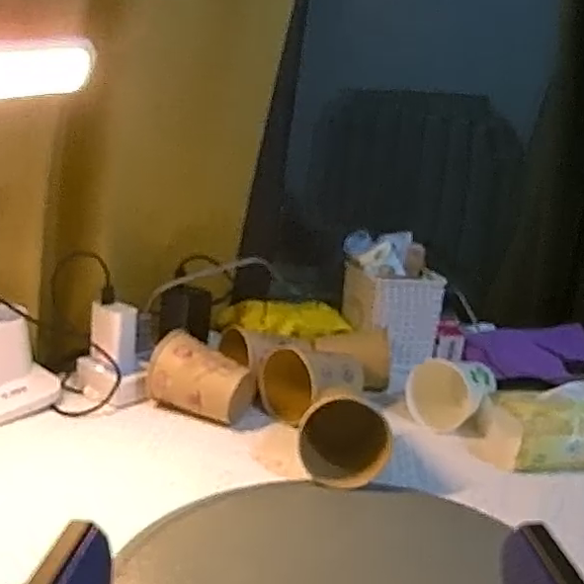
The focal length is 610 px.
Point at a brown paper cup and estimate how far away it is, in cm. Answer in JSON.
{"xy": [187, 375], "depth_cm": 52.7}
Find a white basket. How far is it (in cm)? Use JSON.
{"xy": [401, 304], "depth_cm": 68.2}
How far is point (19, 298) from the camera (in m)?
0.528
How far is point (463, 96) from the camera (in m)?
0.946
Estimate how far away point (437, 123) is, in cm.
92.4
